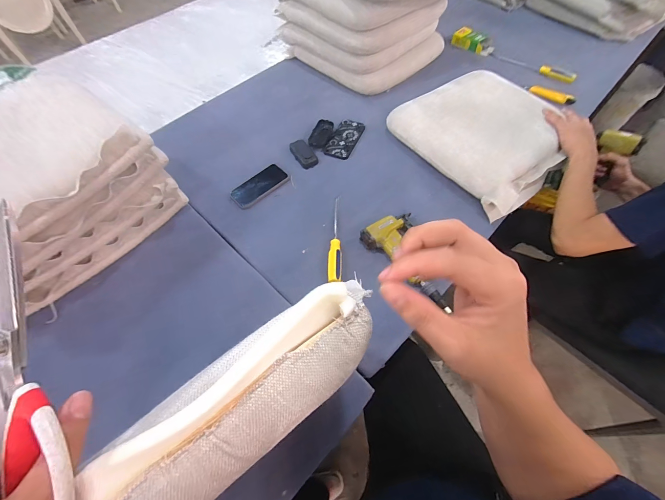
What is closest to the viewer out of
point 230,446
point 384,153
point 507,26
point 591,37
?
point 230,446

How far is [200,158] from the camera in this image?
89.0cm

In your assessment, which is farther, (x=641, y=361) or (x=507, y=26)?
(x=507, y=26)

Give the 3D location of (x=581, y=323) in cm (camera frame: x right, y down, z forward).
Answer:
(75.9, 22.4, 88.5)

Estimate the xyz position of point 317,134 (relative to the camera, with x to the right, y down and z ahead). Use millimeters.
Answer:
(-48, -365, 919)

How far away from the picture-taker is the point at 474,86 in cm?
95.0

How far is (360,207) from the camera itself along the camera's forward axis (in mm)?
797

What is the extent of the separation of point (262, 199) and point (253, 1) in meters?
1.941

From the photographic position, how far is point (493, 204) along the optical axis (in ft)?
2.318

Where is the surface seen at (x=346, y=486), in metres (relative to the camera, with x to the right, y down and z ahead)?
(0.052, 0.879, 1.082)

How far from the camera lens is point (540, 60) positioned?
1250mm

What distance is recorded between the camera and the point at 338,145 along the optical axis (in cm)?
90.4

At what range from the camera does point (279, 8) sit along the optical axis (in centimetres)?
108.6

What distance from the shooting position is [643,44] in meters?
1.190

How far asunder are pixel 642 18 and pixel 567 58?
0.246m

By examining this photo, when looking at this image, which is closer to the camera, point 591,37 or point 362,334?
point 362,334

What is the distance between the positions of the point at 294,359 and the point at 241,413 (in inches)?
1.89

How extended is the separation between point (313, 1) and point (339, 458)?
1627 mm

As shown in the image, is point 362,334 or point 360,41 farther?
point 360,41

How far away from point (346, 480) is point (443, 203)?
106.6 cm

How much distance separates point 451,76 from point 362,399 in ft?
3.795

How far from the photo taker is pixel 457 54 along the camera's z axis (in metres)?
1.160

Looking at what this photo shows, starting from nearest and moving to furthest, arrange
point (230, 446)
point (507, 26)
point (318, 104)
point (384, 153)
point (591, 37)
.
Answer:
point (230, 446), point (384, 153), point (318, 104), point (591, 37), point (507, 26)
